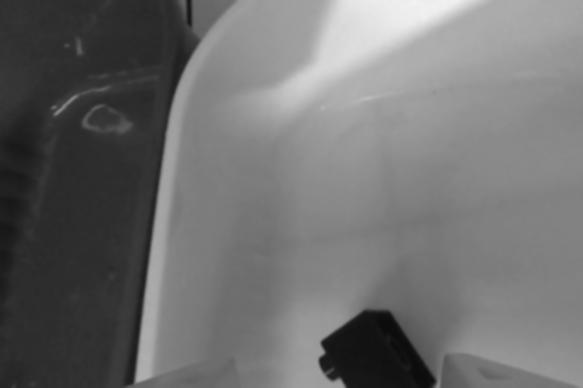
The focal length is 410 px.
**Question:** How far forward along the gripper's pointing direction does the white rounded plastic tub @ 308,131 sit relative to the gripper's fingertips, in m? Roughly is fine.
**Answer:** The white rounded plastic tub @ 308,131: 0.11 m.

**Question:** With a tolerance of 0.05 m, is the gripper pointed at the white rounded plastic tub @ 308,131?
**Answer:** yes

